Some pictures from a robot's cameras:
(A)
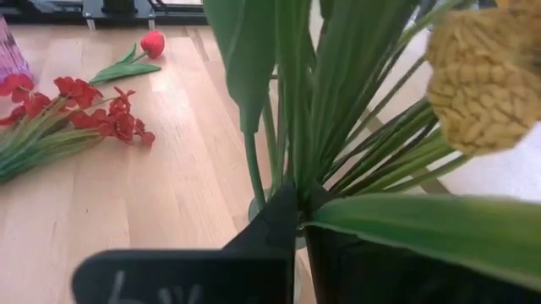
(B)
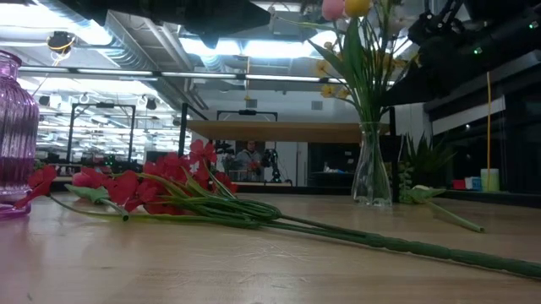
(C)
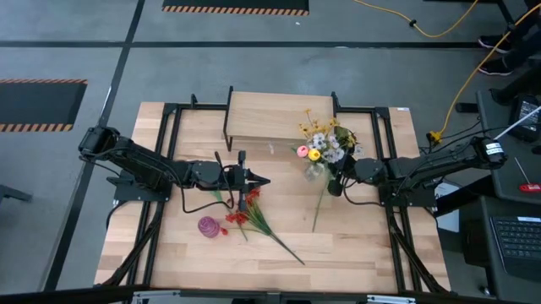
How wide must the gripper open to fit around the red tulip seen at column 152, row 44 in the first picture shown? 0.042 metres
